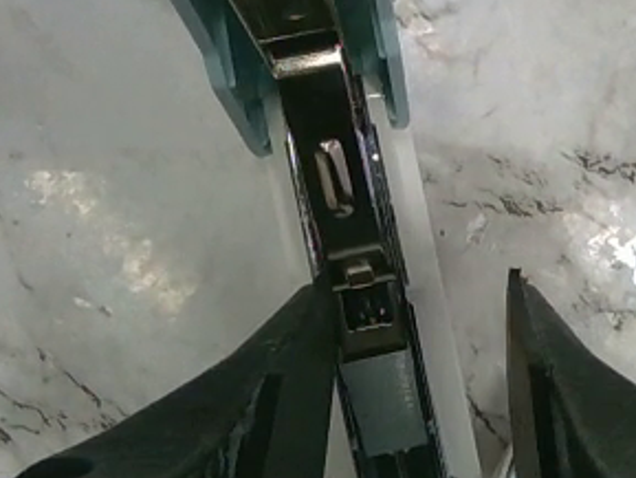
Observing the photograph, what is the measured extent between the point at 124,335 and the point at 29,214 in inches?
1.23

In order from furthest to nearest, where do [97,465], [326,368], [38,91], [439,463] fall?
[38,91] > [439,463] > [326,368] > [97,465]

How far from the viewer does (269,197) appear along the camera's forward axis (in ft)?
0.600

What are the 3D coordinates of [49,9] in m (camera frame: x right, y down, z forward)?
(-0.054, -0.047, 0.183)

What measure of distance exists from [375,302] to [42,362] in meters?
0.076

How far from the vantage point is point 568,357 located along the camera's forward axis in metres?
0.106

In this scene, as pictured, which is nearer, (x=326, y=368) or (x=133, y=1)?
(x=326, y=368)

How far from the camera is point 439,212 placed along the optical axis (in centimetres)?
18.0

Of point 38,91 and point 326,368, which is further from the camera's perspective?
point 38,91

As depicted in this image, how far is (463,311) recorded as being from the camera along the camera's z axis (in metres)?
0.182

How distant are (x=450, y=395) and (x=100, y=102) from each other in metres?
0.094

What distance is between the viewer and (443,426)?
184 millimetres

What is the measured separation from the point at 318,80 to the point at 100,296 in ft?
0.247

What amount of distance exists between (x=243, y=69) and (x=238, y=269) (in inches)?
2.26

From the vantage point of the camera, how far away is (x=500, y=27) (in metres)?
0.176

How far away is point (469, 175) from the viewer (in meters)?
0.179

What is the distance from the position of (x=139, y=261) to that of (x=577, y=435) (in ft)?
0.399

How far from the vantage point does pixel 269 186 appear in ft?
0.599

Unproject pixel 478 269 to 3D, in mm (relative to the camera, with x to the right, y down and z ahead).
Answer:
(34, 7, 181)

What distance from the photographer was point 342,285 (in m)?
0.154

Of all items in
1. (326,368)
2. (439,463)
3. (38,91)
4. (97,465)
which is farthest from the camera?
(38,91)

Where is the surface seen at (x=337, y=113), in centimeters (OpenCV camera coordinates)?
(0.3, -2.0, 14.1)
